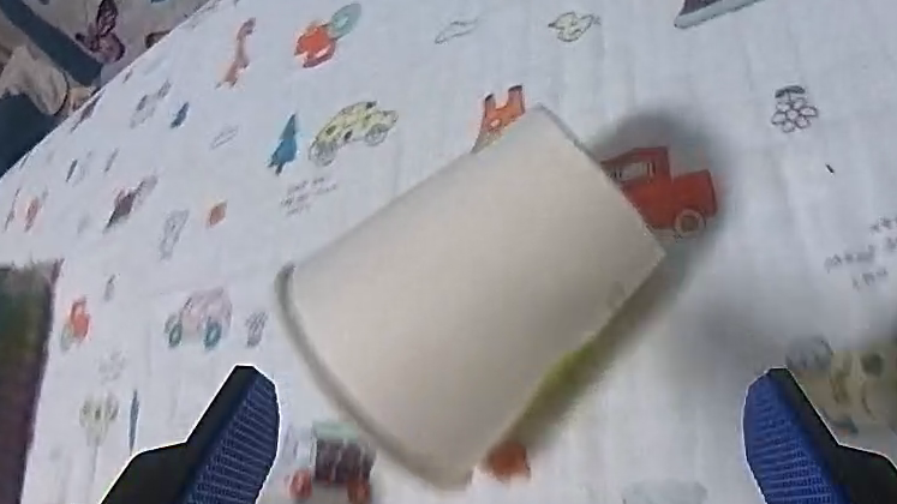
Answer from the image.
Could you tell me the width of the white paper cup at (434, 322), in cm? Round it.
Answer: 8
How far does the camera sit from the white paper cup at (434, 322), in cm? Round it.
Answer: 16
